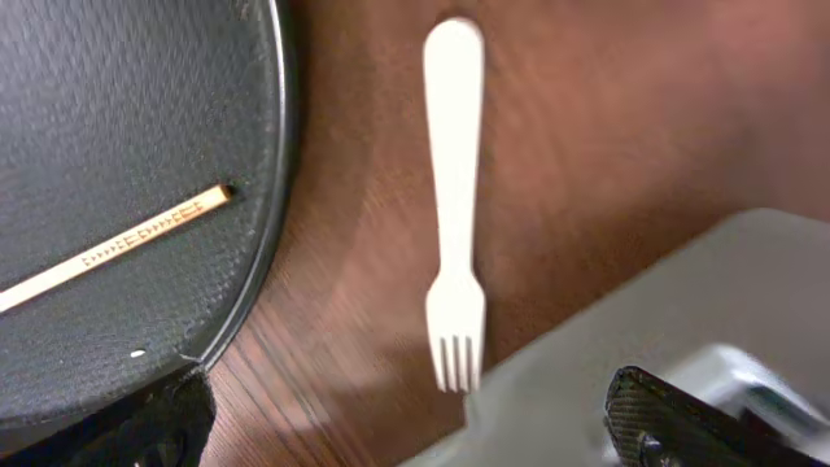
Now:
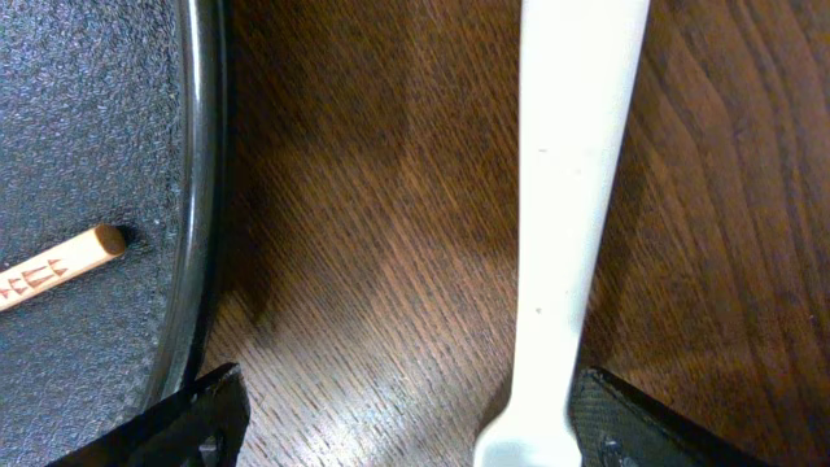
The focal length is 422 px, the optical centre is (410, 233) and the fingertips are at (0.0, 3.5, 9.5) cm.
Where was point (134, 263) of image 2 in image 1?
[234, 205]
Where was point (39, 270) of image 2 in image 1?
[189, 208]
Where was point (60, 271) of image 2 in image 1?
[199, 208]
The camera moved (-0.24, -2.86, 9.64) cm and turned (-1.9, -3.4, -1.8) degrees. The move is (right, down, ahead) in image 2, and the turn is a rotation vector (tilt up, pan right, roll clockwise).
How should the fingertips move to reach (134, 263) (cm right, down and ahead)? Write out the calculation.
In image 1: (234, 205)
Lens distortion: small
Corrected for the turn = (234, 205) rotated by (1.9, 3.4, 1.8) degrees = (263, 187)
Parallax in x = 263 - 134 = 129 px
Pixels from centre = 263 - 410 = -147 px
Depth = (focal length · move right - pixels from centre · move ahead) / parallax = (422 · (-0.24) - (-147) · 9.64) / 129 = (-101.28 - (-1417.08)) / 129 = 1315.8 / 129 = 10.2 cm
Right of the camera = (x - centre x) · depth / focal length = (134 - 410) · 10.2 / 422 = -6.7 cm
Down from the camera = (y - centre y) · depth / focal length = (263 - 233) · 10.2 / 422 = 0.7 cm
From the fingertips = (right, down, depth) - fingertips = (-6.7, 0.7, 10.2) - (0.0, 3.5, 9.5) = (-6.7, -2.8, 0.7) cm
If I closed now, would that point be between the fingertips? no
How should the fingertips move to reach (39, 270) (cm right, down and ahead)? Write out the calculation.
In image 1: (189, 208)
Lens distortion: small
Corrected for the turn = (189, 208) rotated by (1.9, 3.4, 1.8) degrees = (221, 188)
Parallax in x = 221 - 39 = 182 px
Pixels from centre = 221 - 410 = -189 px
Depth = (focal length · move right - pixels from centre · move ahead) / parallax = (422 · (-0.24) - (-189) · 9.64) / 182 = (-101.28 - (-1821.96)) / 182 = 1720.68 / 182 = 9.5 cm
Right of the camera = (x - centre x) · depth / focal length = (39 - 410) · 9.5 / 422 = -8.4 cm
Down from the camera = (y - centre y) · depth / focal length = (270 - 233) · 9.5 / 422 = 0.8 cm
From the fingertips = (right, down, depth) - fingertips = (-8.4, 0.8, 9.5) - (0.0, 3.5, 9.5) = (-8.4, -2.7, 0.0) cm
If I closed now, would that point be between the fingertips? no
